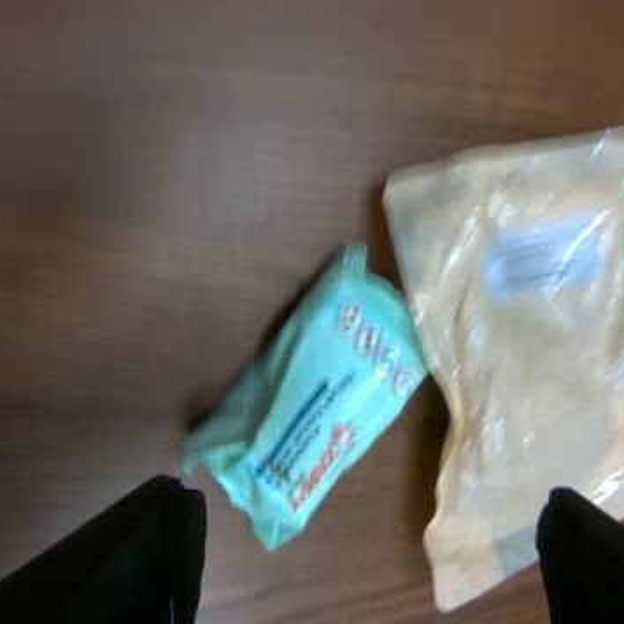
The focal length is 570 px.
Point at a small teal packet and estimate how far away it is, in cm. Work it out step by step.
Pixel: (318, 397)
Edges: (232, 501), (401, 295)
Size in pixels = √((401 − 232)² + (501 − 295)²) = 266 px
Real size ≈ 11.9 cm
Depth = focal length × real size ÷ size in pixels = 570 × 11.9 ÷ 266 = 25.5 cm
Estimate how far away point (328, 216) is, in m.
0.27
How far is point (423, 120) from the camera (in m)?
0.28
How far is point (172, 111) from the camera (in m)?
0.23
